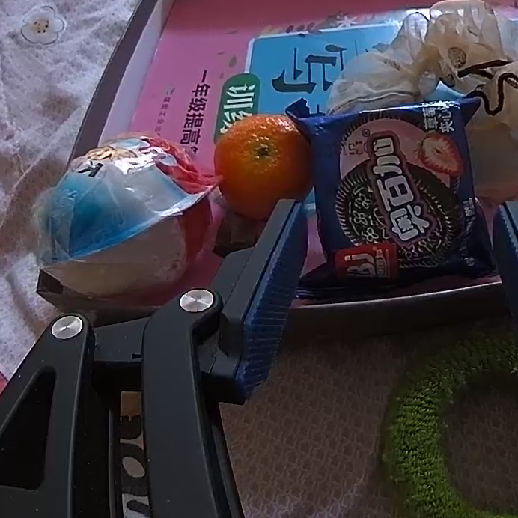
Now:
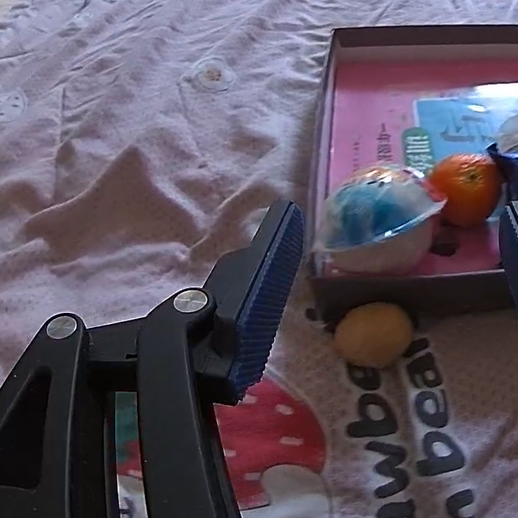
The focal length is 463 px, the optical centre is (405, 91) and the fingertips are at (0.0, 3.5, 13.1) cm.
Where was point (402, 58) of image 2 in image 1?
out of view
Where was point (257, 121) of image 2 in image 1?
[70, 78]
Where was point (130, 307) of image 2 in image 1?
out of view
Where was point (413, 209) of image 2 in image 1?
[139, 209]
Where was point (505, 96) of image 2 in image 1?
[373, 27]
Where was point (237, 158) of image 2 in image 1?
[43, 124]
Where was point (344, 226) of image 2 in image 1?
[46, 233]
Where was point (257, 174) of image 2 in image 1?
[51, 145]
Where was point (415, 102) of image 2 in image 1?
[252, 40]
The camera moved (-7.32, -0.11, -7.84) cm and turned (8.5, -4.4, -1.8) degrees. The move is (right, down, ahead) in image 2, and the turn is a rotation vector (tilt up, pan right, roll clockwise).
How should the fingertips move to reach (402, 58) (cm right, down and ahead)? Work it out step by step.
In image 1: out of view, so can't triangulate
Depth ~ 37.4 cm
Right of the camera = (x - centre x) * depth / focal length = (402 - 405) * 37.4 / 463 = -0.2 cm
Down from the camera = (y - centre y) * depth / focal length = (58 - 91) * 37.4 / 463 = -2.7 cm
Offset = (right, down, depth) - fingertips = (-0.2, -2.7, 37.4) - (0.0, 3.5, 13.1) = (-0.2, -6.2, 24.3) cm
Between the fingers? no
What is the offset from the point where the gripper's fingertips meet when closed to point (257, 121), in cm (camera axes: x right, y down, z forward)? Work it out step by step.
In image 1: (70, 78)
Lens distortion: too large to triangulate
Depth ~ 30.5 cm
Right of the camera ~ -10.1 cm
Down from the camera ~ 2.1 cm
Offset = (right, down, depth) - fingertips = (-10.1, 2.1, 30.5) - (0.0, 3.5, 13.1) = (-10.1, -1.4, 17.4) cm
Between the fingers? no
